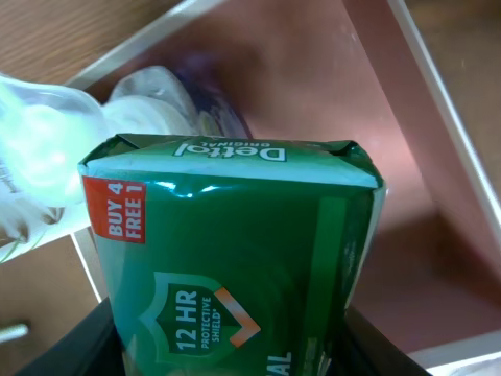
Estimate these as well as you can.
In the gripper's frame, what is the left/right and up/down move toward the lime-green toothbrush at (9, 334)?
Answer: The gripper should go 21.2cm to the left and 19.3cm down.
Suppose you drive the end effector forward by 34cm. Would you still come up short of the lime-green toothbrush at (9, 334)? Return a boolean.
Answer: false
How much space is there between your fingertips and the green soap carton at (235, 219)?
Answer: Around 4.9cm to the green soap carton at (235, 219).
